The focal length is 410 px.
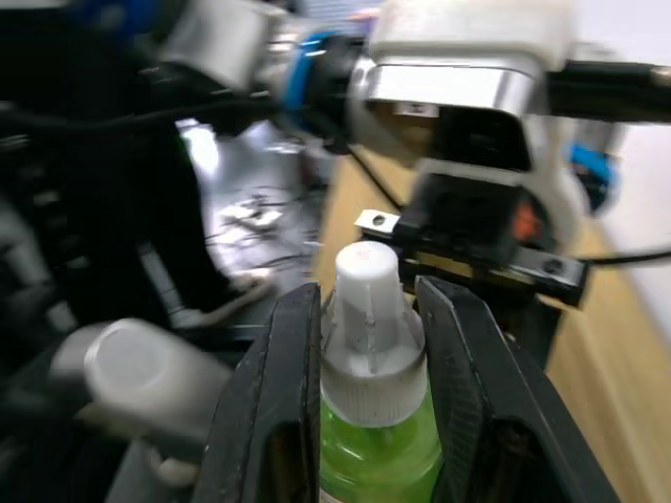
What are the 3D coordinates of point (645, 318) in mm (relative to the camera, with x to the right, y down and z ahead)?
(253, 54, 330)

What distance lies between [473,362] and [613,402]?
0.283 meters

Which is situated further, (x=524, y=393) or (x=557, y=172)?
(x=557, y=172)

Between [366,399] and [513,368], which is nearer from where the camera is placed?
[513,368]

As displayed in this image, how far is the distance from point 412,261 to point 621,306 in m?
0.290

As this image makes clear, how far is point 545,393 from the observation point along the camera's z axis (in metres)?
0.061

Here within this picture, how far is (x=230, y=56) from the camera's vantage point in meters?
0.217

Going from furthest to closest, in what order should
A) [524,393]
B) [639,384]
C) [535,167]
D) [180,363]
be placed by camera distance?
[180,363] > [639,384] > [535,167] > [524,393]

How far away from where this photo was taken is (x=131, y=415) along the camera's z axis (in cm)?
36.2

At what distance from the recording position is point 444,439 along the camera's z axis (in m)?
0.078

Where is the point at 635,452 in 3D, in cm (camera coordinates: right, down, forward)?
(18.7, 12.5, 25.2)

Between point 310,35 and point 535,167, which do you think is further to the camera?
point 310,35

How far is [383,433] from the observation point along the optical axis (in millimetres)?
103

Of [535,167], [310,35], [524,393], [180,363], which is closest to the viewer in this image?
[524,393]

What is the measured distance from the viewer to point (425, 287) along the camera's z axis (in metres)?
0.095

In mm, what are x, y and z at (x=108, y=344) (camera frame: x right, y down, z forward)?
(-204, 83, 364)

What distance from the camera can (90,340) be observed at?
0.363 m

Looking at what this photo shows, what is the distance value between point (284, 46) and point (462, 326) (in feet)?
0.637

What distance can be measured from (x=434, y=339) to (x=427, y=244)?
56 millimetres

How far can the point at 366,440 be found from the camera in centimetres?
10.5

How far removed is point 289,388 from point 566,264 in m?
0.107

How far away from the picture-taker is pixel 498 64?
9.5 centimetres

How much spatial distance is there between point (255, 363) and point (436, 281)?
0.156 ft
